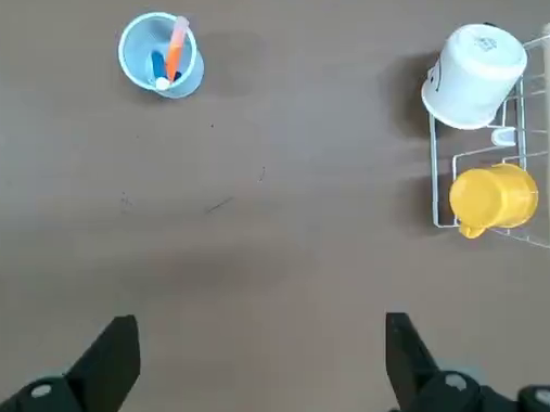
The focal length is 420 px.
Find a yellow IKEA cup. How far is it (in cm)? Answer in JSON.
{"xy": [498, 194], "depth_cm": 43.8}
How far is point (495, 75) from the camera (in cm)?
43.9
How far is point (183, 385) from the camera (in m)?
0.597
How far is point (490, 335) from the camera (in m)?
0.615
